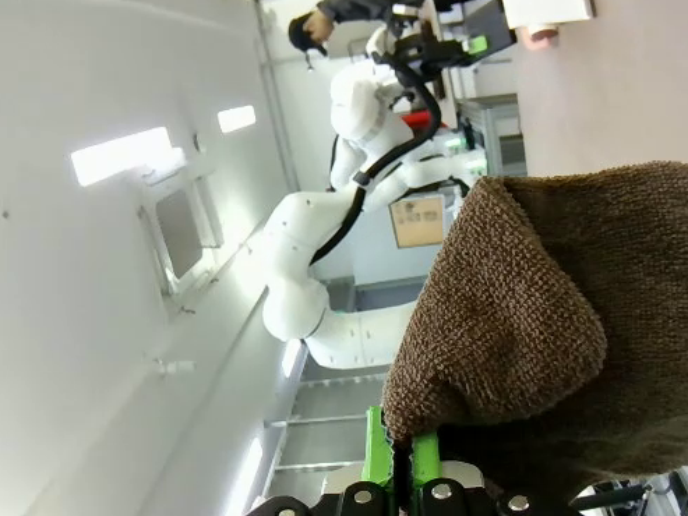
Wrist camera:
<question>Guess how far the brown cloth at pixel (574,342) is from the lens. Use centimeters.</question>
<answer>about 11.6 centimeters</answer>
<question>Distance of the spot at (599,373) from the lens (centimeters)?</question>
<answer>about 12.7 centimeters</answer>
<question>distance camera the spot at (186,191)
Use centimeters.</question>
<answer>about 330.6 centimeters</answer>
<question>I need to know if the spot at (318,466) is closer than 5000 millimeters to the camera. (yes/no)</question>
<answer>yes</answer>
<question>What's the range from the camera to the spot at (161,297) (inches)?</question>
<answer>about 109.5 inches</answer>
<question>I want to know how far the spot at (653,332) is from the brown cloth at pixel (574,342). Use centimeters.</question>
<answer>about 3.0 centimeters</answer>
